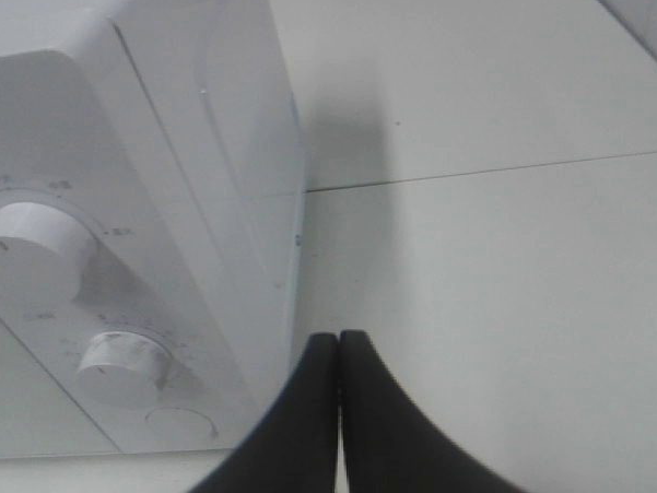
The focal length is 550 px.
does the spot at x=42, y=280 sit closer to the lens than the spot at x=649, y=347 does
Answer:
Yep.
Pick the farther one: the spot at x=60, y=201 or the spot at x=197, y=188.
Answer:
The spot at x=197, y=188.
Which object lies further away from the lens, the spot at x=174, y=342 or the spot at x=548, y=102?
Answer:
The spot at x=548, y=102.
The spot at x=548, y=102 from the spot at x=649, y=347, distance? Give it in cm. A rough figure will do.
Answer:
Roughly 29 cm.
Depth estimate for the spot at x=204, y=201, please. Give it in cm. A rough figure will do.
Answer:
Roughly 23 cm.
